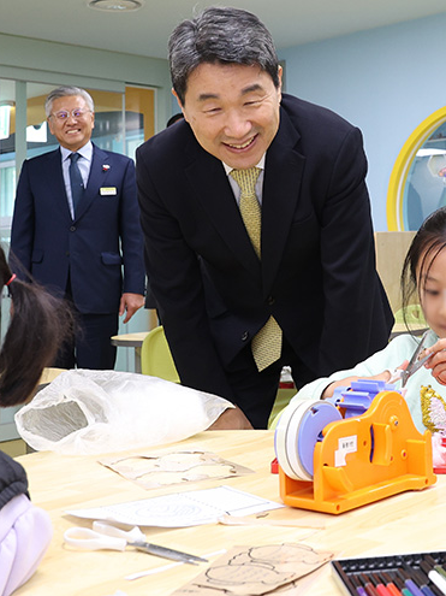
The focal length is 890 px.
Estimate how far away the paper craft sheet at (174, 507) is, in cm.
110.2
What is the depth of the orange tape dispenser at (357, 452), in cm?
113.2
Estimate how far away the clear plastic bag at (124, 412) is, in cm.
158.7
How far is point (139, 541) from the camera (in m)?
0.961
